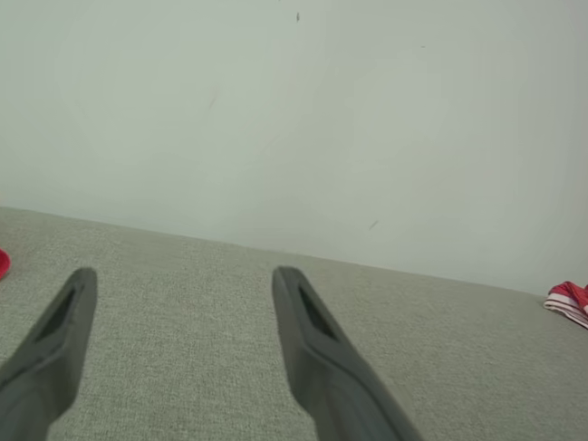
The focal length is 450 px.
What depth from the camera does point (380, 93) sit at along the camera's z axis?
606mm

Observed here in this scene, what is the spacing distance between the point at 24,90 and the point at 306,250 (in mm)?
441

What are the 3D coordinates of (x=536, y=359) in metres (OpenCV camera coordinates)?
(0.190, 0.112, 0.402)

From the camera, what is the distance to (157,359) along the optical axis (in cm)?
25.7

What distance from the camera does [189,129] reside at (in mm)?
564

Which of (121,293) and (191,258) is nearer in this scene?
(121,293)

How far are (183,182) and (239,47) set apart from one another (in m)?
0.183

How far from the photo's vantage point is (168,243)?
42.3 cm

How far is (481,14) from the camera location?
1.970ft

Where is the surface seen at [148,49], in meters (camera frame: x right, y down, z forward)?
(-0.175, -0.211, 0.521)

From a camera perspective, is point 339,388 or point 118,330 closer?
point 339,388

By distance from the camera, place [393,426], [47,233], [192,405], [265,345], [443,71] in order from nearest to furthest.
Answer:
[393,426] < [192,405] < [265,345] < [47,233] < [443,71]

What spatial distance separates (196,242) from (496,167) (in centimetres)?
43.9

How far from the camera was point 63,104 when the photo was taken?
20.33 inches

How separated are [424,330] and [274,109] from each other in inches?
12.83

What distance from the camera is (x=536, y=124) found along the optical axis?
668mm

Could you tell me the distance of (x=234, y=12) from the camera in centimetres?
53.1

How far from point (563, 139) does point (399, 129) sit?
0.225 meters

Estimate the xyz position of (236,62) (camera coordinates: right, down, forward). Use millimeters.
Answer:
(-72, -194, 551)

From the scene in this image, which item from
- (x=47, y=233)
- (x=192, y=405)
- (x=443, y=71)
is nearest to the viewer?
(x=192, y=405)

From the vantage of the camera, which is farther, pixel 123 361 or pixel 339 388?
pixel 123 361

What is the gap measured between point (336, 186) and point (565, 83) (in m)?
0.311

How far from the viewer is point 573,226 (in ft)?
2.424
